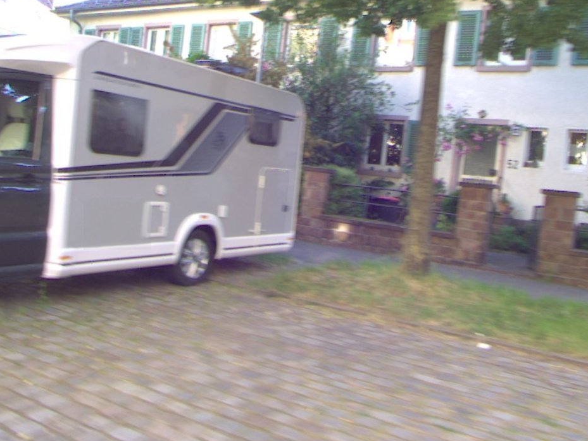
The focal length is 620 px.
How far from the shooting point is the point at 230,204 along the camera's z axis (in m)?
8.12

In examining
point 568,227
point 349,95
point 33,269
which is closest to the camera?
point 33,269

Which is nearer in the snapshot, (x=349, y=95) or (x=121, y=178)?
(x=121, y=178)

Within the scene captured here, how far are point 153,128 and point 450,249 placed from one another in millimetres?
6891

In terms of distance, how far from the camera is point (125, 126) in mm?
6720

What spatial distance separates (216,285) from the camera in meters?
8.05

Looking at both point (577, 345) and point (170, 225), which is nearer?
point (577, 345)

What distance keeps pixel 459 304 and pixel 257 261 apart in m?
3.37

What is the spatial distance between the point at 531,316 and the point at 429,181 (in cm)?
210

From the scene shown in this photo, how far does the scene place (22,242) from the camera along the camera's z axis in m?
5.64

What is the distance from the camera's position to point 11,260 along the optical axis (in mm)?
5600

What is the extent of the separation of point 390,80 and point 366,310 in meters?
10.8

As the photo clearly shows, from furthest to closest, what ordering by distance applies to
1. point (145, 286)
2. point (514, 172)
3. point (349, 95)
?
point (349, 95), point (514, 172), point (145, 286)

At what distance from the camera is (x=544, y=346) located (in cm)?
634

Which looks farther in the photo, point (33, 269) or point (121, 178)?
point (121, 178)

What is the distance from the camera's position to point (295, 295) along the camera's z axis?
7.70m

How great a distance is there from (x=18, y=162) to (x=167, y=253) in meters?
2.09

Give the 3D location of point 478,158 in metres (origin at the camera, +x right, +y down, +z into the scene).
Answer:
(4.62, -1.50, 15.66)

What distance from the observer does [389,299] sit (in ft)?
25.5

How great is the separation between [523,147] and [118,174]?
11.3m

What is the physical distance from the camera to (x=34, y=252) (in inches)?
226

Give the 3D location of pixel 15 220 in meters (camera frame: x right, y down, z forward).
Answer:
(-2.49, 0.00, 5.56)

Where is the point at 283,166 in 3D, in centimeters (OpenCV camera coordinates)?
(-16, -77, 908)
